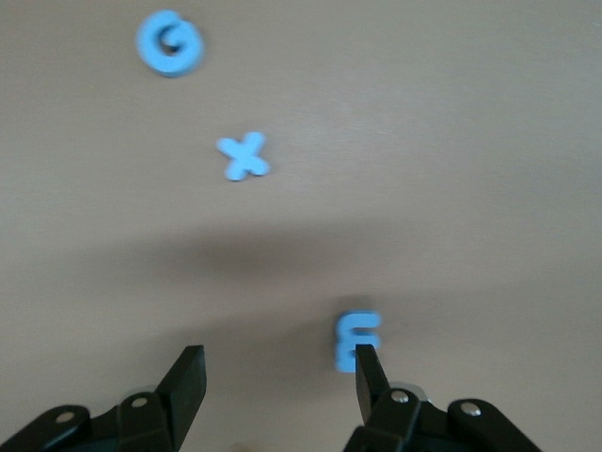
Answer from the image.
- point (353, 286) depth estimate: 21.9 centimetres
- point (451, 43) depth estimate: 20.6 centimetres
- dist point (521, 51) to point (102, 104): 24.2 centimetres
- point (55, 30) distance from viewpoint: 20.1 centimetres
